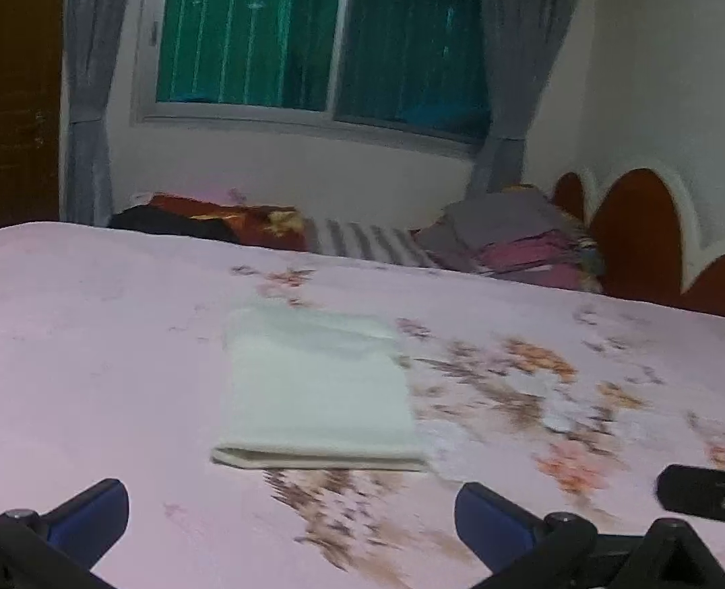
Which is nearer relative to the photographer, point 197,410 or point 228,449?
point 228,449

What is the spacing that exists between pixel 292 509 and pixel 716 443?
1.954 feet

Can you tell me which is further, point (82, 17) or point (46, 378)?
point (82, 17)

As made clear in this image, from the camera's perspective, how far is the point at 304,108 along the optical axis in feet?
7.057

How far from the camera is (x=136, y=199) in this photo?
75.89 inches

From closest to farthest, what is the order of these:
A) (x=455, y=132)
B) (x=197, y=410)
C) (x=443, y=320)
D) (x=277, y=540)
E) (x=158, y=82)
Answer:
(x=277, y=540)
(x=197, y=410)
(x=443, y=320)
(x=158, y=82)
(x=455, y=132)

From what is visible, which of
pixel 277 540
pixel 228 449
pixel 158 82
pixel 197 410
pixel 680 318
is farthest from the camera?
pixel 158 82

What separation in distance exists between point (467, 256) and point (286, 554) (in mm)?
1662

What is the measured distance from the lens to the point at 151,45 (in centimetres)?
189.1

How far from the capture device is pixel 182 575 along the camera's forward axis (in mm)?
263

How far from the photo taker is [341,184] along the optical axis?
2.243m

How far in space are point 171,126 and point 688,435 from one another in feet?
7.044

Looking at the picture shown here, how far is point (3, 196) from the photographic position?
191.7cm

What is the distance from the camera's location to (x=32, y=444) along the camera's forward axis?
32.7 centimetres

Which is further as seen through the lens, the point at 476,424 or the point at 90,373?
the point at 476,424

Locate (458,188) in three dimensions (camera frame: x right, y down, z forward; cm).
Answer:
(45.9, -50.7, 232.5)

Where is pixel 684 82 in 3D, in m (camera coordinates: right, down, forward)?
(1.230, -0.843, 1.487)

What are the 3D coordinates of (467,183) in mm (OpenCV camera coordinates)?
(502, -534, 2319)

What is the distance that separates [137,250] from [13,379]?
39.0 centimetres

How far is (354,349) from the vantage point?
0.503 meters

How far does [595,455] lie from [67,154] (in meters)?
2.151

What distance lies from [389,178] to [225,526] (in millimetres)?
2087

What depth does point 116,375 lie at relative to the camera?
0.443 metres
